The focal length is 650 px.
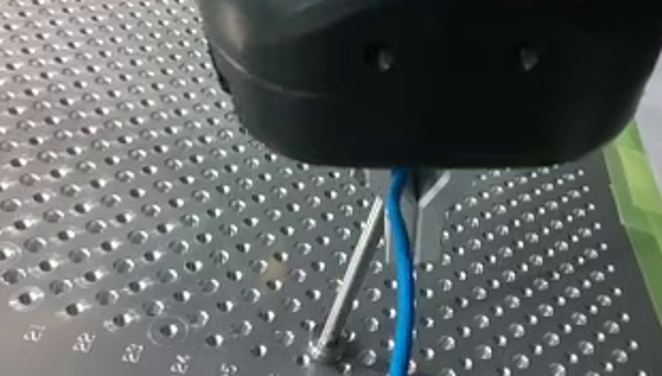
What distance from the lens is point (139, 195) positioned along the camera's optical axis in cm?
34.9

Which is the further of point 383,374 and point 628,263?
point 628,263

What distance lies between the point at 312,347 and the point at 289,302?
0.097 feet

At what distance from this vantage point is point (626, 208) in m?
0.454

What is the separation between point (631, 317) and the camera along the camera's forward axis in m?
0.367

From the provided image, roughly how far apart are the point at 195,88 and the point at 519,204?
8.91 inches

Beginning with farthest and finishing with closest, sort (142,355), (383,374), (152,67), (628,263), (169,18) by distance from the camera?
(169,18), (152,67), (628,263), (383,374), (142,355)

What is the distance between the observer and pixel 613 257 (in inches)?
16.03

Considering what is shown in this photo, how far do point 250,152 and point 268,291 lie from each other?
107 millimetres

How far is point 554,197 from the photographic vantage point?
1.448ft

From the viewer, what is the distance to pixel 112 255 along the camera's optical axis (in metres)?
0.312

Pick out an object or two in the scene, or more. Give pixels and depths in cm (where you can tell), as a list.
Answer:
- blue cable (398, 332)
- plain metal post (349, 287): 26.9 cm

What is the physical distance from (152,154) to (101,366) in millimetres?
139

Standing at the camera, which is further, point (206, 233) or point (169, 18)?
point (169, 18)

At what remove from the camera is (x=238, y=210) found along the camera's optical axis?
35.8cm

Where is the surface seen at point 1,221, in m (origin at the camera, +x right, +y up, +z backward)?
(-0.153, -0.016, -0.312)

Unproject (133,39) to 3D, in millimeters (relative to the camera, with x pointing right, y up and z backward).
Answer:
(-136, 102, -461)

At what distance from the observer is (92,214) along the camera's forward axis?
1.076 feet
